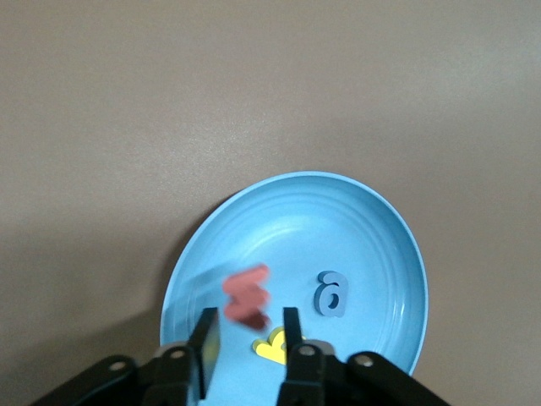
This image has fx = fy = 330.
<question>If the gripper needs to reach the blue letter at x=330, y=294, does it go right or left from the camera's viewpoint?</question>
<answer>right</answer>
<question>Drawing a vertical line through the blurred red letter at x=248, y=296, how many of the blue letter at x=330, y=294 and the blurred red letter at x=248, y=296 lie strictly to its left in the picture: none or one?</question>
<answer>none</answer>
